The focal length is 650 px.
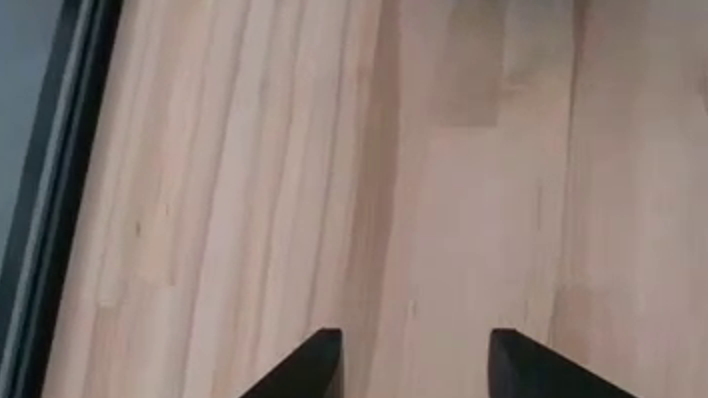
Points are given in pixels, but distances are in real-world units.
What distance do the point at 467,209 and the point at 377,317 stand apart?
0.300 ft

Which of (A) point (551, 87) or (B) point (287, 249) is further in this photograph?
(B) point (287, 249)

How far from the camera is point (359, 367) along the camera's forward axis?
415 mm

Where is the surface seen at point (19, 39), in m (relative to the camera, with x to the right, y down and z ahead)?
(-0.968, -0.459, 1.912)

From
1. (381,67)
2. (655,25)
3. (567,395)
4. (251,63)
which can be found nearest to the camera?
(567,395)

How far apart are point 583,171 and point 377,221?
5.34 inches

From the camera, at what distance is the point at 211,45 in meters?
0.535

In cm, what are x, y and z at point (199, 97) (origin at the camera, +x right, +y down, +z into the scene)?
(-12.3, -8.0, 52.4)

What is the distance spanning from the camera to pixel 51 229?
52.2 cm

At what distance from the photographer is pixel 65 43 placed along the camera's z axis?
1837mm

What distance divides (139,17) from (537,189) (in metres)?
0.375

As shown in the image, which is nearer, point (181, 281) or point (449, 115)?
point (449, 115)

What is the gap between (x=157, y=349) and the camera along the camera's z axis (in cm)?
47.3

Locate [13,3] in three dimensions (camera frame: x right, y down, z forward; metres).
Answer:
(-1.009, -0.577, 1.967)

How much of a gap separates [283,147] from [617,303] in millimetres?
254

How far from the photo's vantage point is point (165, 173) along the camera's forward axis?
515 mm

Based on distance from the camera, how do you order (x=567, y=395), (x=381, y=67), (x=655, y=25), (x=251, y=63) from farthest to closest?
1. (x=251, y=63)
2. (x=381, y=67)
3. (x=655, y=25)
4. (x=567, y=395)

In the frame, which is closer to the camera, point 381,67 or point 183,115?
point 381,67

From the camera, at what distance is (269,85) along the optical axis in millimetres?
503

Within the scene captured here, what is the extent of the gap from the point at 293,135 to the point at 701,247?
28.0 centimetres

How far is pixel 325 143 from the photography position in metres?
0.471

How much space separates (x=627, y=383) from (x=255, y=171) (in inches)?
11.41

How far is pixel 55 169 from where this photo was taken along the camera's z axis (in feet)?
1.761
